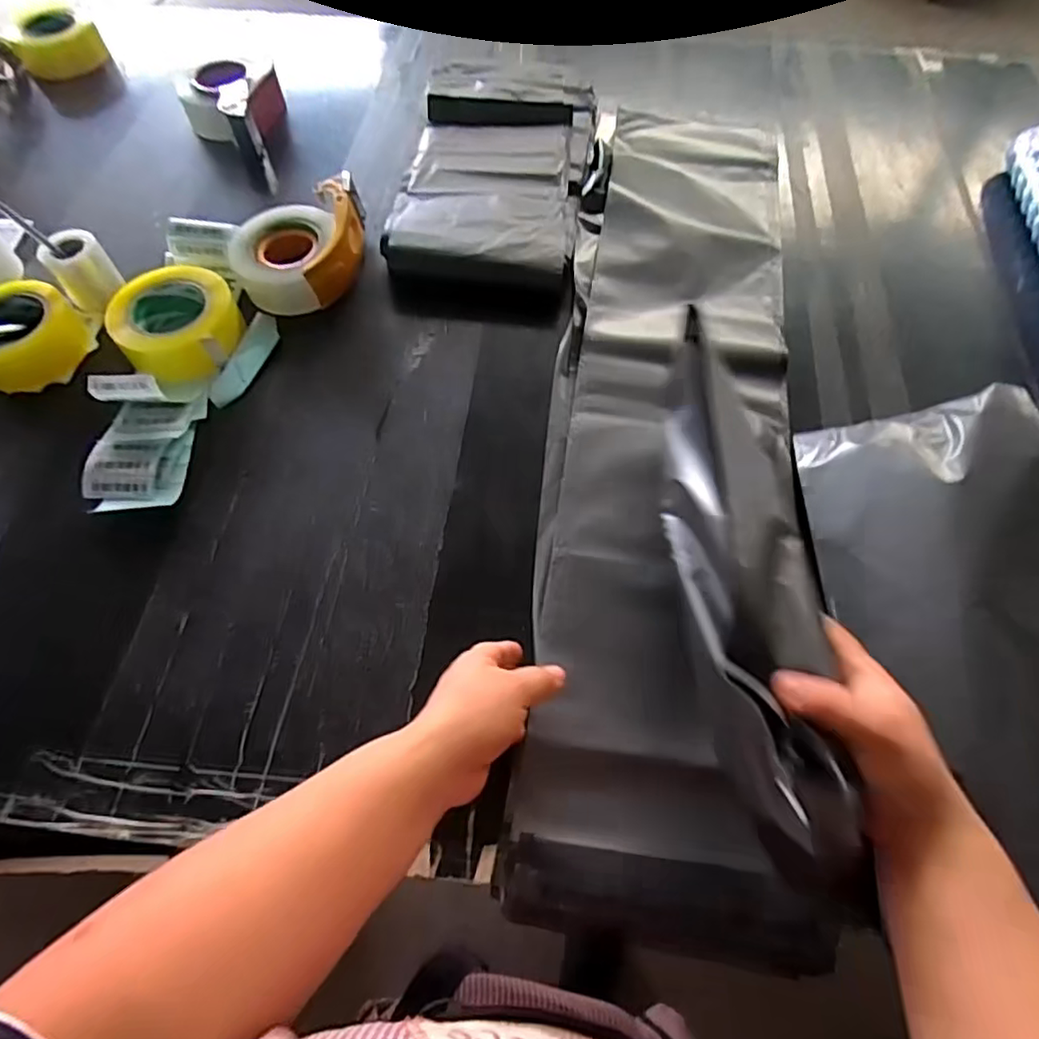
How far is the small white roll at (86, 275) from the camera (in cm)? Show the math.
Endpoints: (38, 244), (101, 319)
Physical size ≈ 10.8 cm
Size in the image = √((101 − 38)² + (319 − 244)²) = 98 px
Focal length ≈ 620 px
Depth = focal length × physical size / size in the image = 620 × 10.8 / 98 = 68.3 cm
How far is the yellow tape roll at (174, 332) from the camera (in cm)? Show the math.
Endpoints: (103, 325), (245, 325)
Physical size ≈ 15.2 cm
Size in the image = 245 − 103 = 142 px
Depth = focal length × physical size / size in the image = 620 × 15.2 / 142 = 66.4 cm
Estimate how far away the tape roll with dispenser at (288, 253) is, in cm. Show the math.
Endpoints: (236, 281), (364, 216)
Physical size ≈ 16.6 cm
Size in the image = √((364 − 236)² + (281 − 216)²) = 144 px
Depth = focal length × physical size / size in the image = 620 × 16.6 / 144 = 71.5 cm
